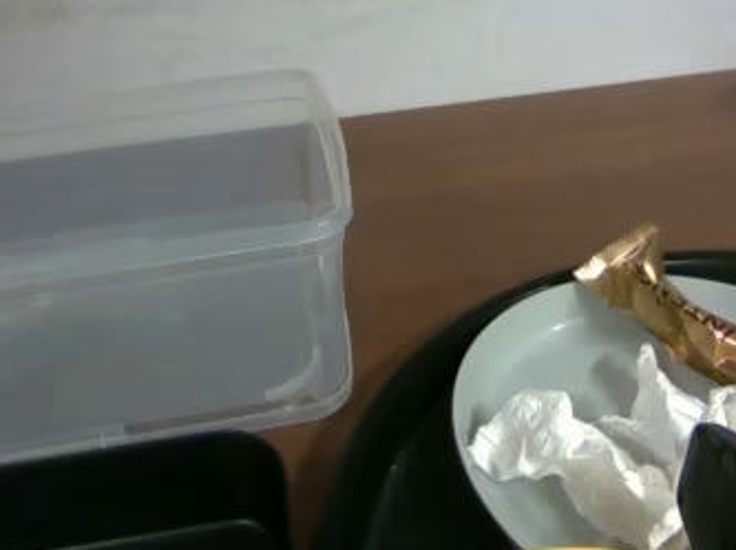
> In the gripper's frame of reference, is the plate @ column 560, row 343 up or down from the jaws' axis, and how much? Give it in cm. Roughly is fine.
13 cm down
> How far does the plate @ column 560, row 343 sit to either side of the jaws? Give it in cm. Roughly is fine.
11 cm right
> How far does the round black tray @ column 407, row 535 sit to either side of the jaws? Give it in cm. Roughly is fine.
3 cm right
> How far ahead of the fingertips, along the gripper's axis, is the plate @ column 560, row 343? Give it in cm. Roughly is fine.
roughly 21 cm
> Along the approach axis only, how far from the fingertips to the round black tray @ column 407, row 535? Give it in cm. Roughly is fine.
roughly 12 cm
